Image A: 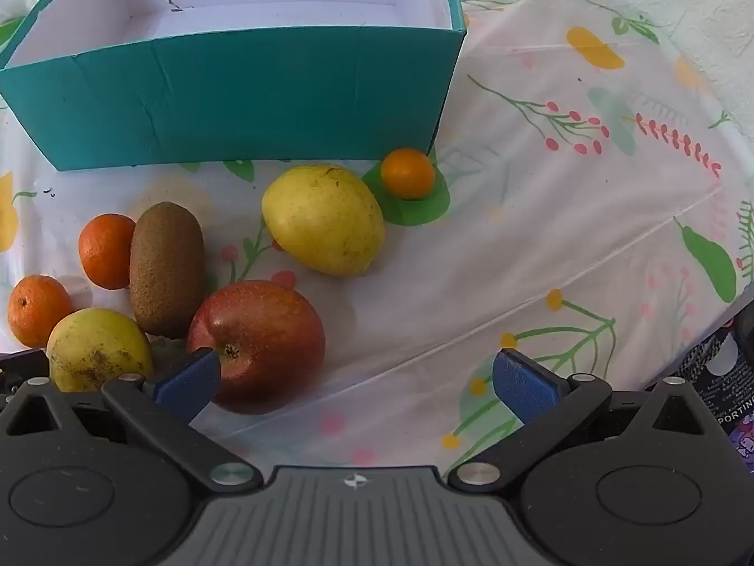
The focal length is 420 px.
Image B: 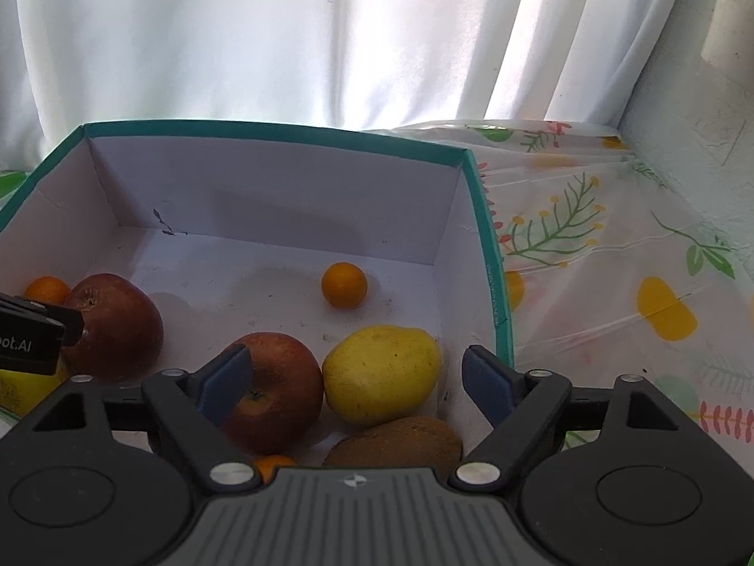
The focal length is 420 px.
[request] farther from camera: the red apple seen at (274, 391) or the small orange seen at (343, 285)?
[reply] the small orange
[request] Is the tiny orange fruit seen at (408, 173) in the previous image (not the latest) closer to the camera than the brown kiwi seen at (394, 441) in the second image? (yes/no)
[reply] no
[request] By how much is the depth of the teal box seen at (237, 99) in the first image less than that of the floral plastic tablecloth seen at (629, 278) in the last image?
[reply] 109 millimeters
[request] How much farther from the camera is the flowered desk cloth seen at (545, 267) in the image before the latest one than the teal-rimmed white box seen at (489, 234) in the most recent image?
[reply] 55 millimeters
